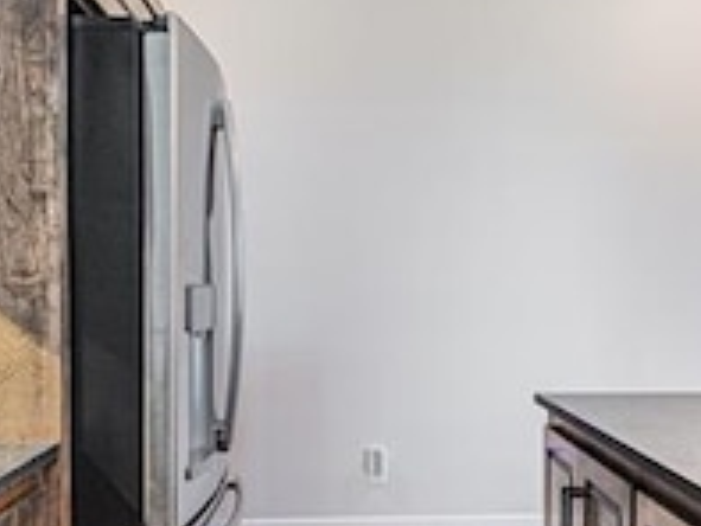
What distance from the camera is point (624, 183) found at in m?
4.80

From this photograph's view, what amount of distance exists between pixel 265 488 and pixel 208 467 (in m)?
2.28

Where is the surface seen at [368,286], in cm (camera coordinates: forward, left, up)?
(473, -8, -11)

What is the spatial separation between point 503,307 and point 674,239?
0.83 meters

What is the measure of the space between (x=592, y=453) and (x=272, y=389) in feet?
8.20

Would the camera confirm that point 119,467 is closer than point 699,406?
Yes

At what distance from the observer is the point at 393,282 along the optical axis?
15.5 ft

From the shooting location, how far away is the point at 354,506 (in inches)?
185

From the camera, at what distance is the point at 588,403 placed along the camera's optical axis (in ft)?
8.84

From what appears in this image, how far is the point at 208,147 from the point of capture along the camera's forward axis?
2.38m

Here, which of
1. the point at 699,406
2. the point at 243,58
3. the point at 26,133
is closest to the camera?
the point at 26,133

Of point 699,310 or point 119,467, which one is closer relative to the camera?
point 119,467

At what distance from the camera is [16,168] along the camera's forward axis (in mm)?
2019

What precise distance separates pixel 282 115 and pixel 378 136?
0.43 m

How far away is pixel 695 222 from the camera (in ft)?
15.8

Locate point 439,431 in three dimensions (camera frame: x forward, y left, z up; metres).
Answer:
(4.72, -0.40, -0.75)

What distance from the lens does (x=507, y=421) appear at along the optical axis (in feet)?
15.5

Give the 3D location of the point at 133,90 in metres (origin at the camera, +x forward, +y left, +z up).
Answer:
(2.11, 0.42, 0.33)

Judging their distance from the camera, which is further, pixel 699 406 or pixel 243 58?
pixel 243 58

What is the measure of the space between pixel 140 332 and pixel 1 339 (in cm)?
26

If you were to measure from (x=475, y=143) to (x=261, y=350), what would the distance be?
1.30 m

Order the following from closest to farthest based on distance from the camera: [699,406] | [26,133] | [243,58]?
1. [26,133]
2. [699,406]
3. [243,58]

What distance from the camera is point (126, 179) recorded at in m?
2.11
